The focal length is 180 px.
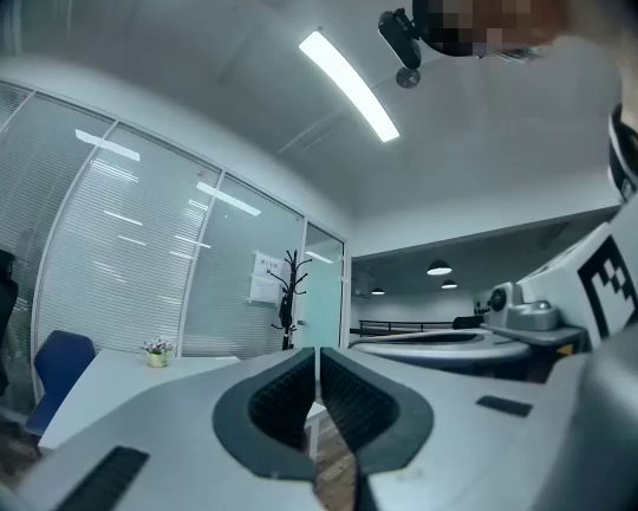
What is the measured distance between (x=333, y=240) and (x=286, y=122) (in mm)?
1792

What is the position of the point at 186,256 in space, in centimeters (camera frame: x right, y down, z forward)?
(-99.4, 0.2, 114.6)

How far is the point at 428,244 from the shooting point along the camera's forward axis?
2.042 meters

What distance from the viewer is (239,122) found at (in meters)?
1.633

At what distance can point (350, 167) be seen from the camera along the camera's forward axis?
284.3cm

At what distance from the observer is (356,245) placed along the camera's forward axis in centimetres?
280.5

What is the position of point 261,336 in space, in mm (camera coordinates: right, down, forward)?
(-520, 741, 1495)

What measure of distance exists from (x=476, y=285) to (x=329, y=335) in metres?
5.475

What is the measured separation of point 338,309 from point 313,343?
2.008 feet

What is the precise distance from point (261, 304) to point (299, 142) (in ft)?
7.235

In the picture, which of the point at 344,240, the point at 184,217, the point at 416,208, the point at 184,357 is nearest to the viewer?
the point at 184,357

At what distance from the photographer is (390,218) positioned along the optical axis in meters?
2.514

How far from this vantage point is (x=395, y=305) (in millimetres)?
5901

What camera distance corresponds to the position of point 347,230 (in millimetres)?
2853

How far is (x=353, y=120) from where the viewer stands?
81.51 inches

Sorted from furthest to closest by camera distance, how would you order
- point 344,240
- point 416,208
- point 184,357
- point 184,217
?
1. point 344,240
2. point 416,208
3. point 184,217
4. point 184,357

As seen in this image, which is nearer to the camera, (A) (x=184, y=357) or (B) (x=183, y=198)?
(A) (x=184, y=357)

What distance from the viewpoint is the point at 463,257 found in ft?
14.685

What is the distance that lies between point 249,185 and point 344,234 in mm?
1597

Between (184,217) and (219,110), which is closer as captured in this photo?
(184,217)

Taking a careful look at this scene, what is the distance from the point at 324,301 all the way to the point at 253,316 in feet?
3.358

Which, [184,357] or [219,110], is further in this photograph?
[219,110]

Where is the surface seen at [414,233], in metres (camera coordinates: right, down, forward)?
(1.249, -0.289, 2.188)
